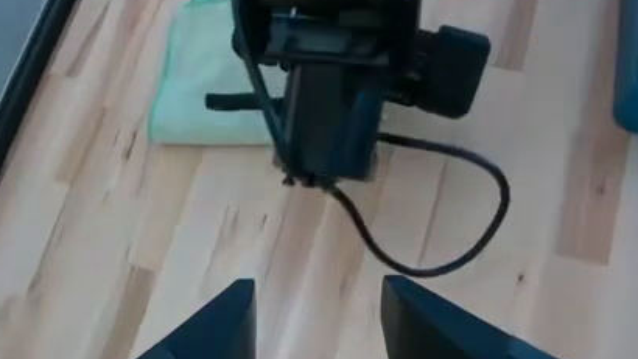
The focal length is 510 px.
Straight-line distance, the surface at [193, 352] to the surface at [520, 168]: 407 mm.
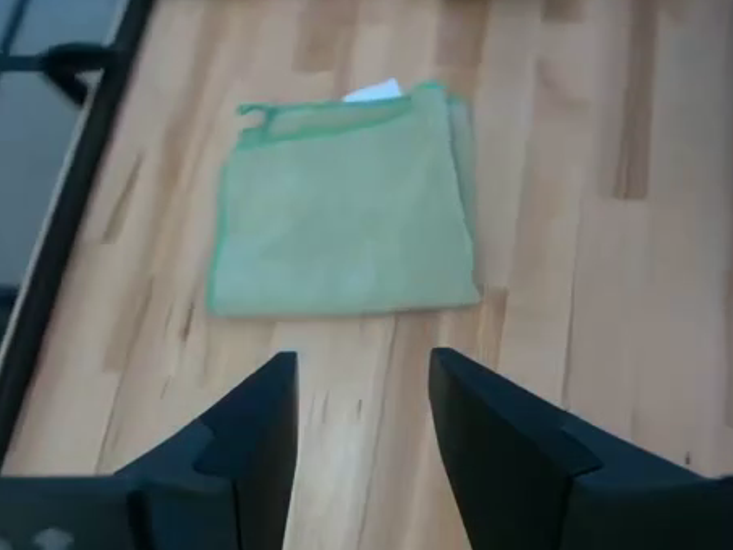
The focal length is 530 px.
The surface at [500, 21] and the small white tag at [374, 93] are 124 mm apart.
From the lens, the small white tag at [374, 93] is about 471 mm away.
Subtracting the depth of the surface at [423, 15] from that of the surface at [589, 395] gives -116 mm.
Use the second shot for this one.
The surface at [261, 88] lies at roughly 499 mm from the camera.
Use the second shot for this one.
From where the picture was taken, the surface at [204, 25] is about 536 mm away.
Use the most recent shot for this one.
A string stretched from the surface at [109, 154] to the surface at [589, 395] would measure 482 mm.
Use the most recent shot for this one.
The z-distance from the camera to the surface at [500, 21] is 471 mm.
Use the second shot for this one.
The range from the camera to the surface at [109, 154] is 511 mm.
